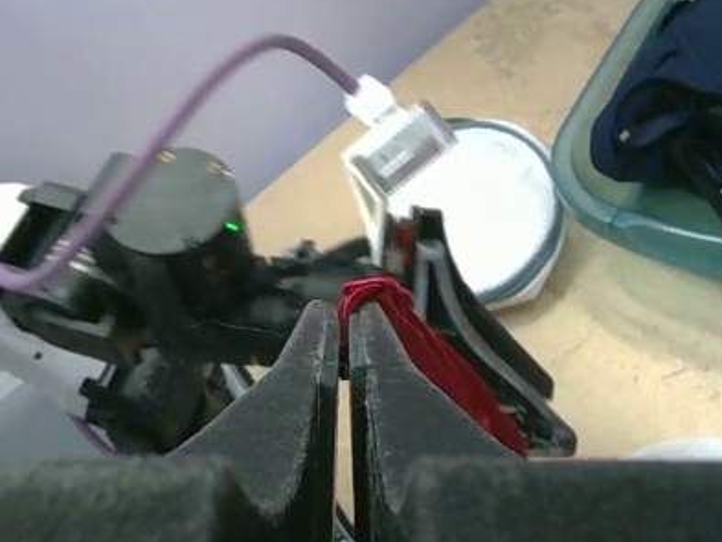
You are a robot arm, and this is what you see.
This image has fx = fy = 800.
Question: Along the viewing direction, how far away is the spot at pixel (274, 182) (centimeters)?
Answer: I'd say 84.2 centimeters.

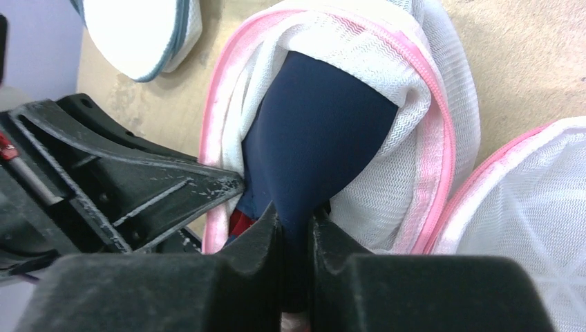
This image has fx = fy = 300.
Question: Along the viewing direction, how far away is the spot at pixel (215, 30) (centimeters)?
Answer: I'd say 29.8 centimeters.

